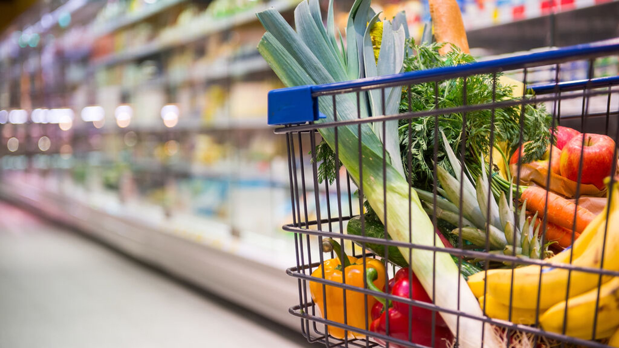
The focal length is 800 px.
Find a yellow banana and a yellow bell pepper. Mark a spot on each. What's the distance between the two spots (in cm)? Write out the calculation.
Yellow banana: at (535, 270), depth ≈ 79.9 cm
Yellow bell pepper: at (338, 293), depth ≈ 94.2 cm
Offset across the image ≈ 19.8 cm
Depth offset = 94.2 − 79.9 = 14.3 cm
Distance = √(offset across the image² + depth offset²) = √(19.8² + 14.3²) = 24.4 cm
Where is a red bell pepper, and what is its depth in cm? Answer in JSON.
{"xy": [403, 312], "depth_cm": 87.5}
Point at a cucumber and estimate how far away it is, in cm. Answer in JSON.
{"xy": [393, 251], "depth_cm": 93.8}
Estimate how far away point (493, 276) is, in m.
0.810
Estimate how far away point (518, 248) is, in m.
0.844
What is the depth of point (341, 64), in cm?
95.4
